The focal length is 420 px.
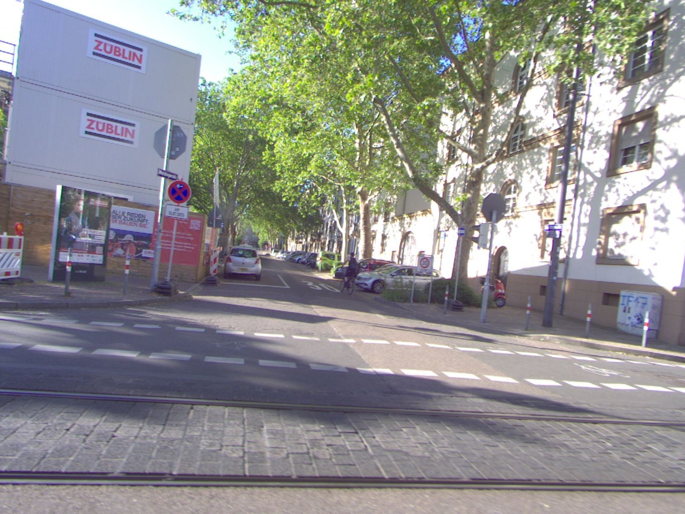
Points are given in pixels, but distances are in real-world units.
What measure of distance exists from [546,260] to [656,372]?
35.1ft

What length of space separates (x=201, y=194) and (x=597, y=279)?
2443 inches

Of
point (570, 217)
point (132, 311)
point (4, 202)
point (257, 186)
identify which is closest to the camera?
point (132, 311)

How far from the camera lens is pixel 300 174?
4121cm

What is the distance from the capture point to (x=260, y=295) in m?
13.9

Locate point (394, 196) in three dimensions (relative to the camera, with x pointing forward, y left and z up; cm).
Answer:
(4008, -488, 543)

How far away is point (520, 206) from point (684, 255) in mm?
8531

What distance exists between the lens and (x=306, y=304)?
1289cm

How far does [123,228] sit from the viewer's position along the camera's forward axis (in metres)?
14.8

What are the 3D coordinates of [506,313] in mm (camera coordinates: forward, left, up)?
(15683, -6013, -2016)

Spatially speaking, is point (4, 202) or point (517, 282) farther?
point (517, 282)

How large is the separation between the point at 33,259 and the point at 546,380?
1525 centimetres

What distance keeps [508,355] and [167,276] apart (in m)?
11.9

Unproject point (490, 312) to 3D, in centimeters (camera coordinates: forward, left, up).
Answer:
(1557, -541, -197)

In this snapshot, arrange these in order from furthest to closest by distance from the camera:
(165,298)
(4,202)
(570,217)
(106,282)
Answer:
1. (570,217)
2. (4,202)
3. (106,282)
4. (165,298)

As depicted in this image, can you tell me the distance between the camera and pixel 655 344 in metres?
12.5

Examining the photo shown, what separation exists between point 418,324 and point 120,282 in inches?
352

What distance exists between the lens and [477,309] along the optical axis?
16.1m

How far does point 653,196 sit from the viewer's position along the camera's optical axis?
1431 cm

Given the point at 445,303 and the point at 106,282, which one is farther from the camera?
the point at 445,303

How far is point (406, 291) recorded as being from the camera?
16.9 metres

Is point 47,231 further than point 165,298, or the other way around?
point 47,231

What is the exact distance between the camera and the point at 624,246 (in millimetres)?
15364
